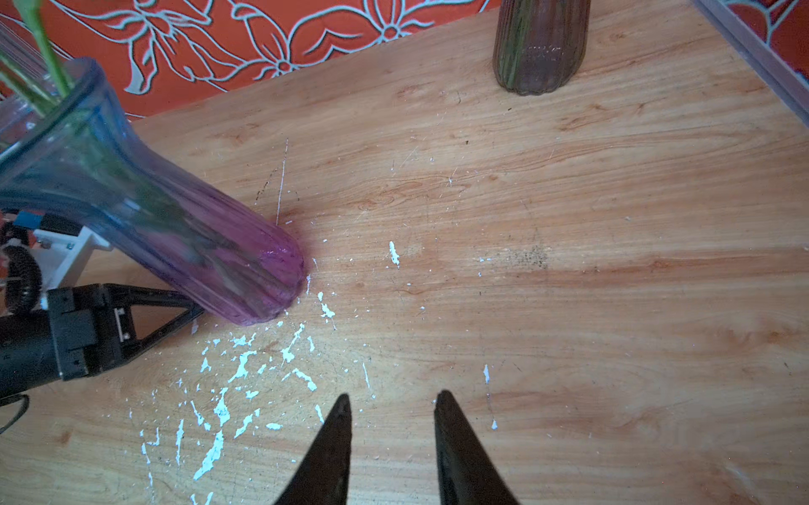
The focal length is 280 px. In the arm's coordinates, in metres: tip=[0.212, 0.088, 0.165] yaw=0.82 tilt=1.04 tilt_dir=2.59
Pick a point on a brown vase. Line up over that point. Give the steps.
Brown vase: pixel (541, 43)
Spot straight below the gripper: (453, 415)
Gap right in the image ≈ 0.140 m
Gap up in the image ≈ 0.332 m
Image right, in the arm's axes = (cos(yaw), sin(yaw)) = (cos(0.82), sin(0.82)) = (0.682, 0.731)
Image up, in the arm's axes = (-sin(yaw), cos(yaw)) = (-0.731, 0.682)
Move = gap right · image right + gap up · image up = 0.140 · (0.682, 0.731) + 0.332 · (-0.731, 0.682) = (-0.147, 0.329) m
New position = tip + move = (0.212, 0.088) + (-0.147, 0.329) = (0.065, 0.417) m
Distance to move = √((-0.147)² + 0.329²) = 0.360 m
Already lined up (within 0.02 m)? 0.360 ≥ 0.02, so no
